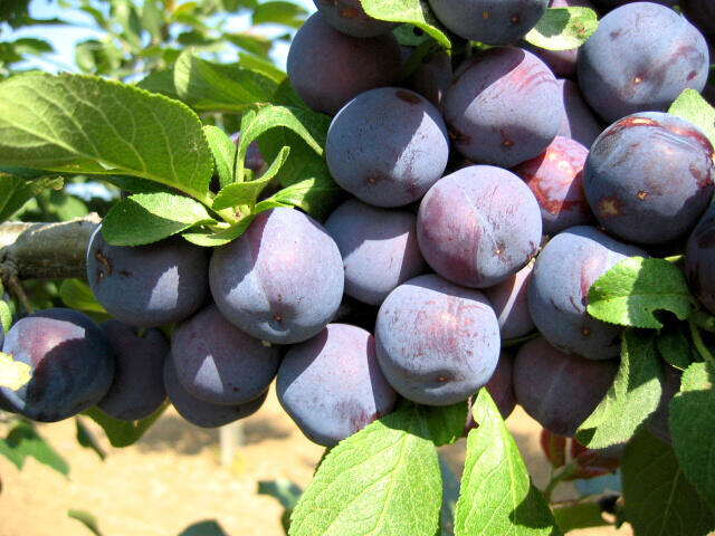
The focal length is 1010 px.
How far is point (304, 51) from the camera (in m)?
0.365
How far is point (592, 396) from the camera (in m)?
0.362
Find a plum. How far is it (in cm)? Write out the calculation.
Position in the image: (437, 341)
Edge pixels: (404, 283), (467, 396)
Size in pixels = sqrt((467 - 404)^2 + (396 - 283)^2) = 129 px
Real size ≈ 4.4 cm
Depth = focal length * real size / size in pixels = 1010 * 4.4 / 129 = 34.4 cm
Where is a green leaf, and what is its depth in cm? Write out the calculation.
Position in the image: (627, 394)
Edge pixels: (599, 448), (655, 336)
Size in pixels = sqrt((655 - 599)^2 + (448 - 336)^2) = 125 px
Real size ≈ 4.2 cm
Depth = focal length * real size / size in pixels = 1010 * 4.2 / 125 = 33.9 cm
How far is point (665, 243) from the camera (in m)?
0.348
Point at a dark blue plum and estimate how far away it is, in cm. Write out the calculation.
Position in the image: (278, 277)
Edge pixels: (223, 315), (333, 240)
Size in pixels = sqrt((333 - 223)^2 + (315 - 240)^2) = 133 px
Real size ≈ 4.5 cm
Depth = focal length * real size / size in pixels = 1010 * 4.5 / 133 = 34.2 cm
